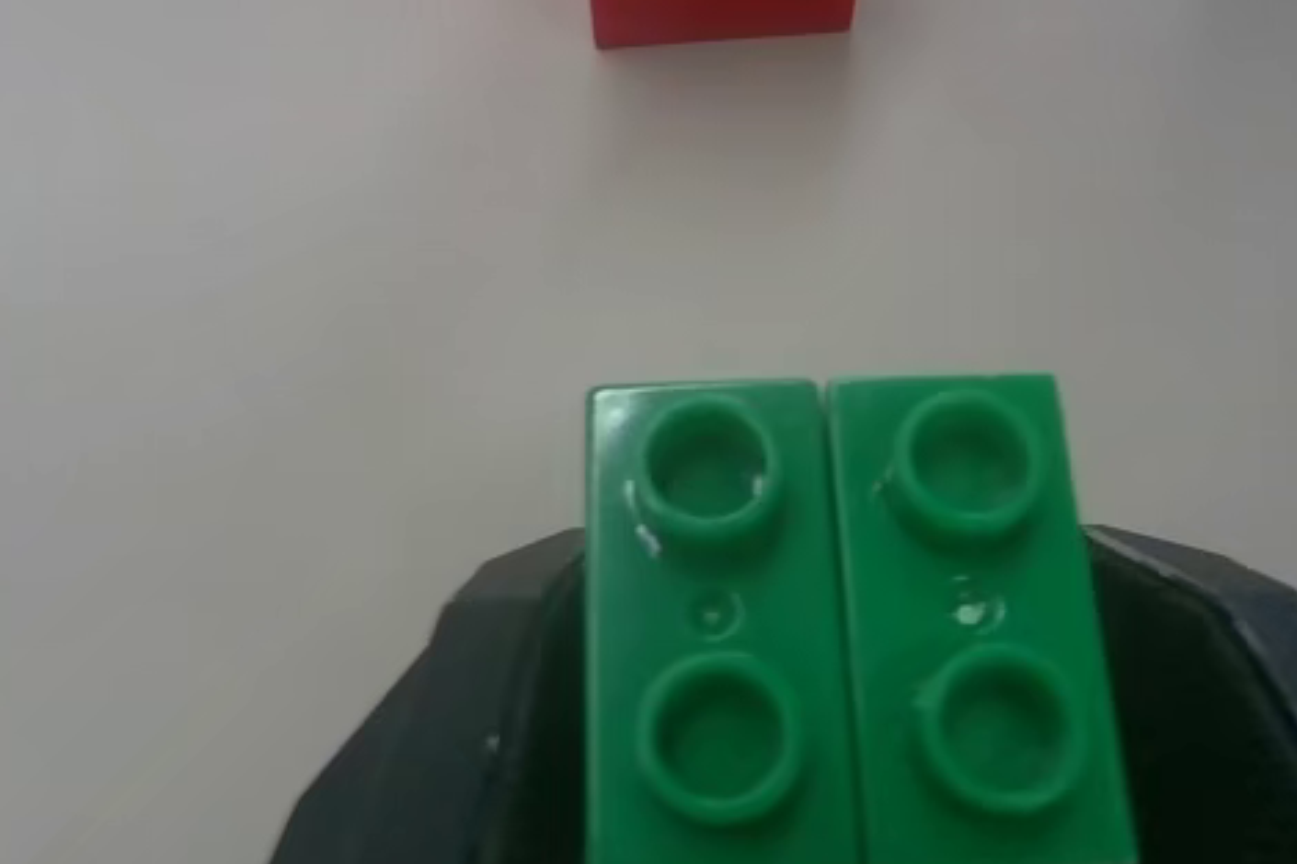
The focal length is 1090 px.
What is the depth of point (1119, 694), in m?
0.088
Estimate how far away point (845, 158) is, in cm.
12.5
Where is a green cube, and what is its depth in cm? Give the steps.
Pixel: (983, 727)
Edge pixels: (849, 636), (1094, 616)
Apparent size = √((1094 − 849)² + (636 − 616)²) = 246 px
Actual size ≈ 1.7 cm
Depth = focal length × actual size ÷ apparent size = 1090 × 1.7 ÷ 246 = 7.5 cm
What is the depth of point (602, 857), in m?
0.070
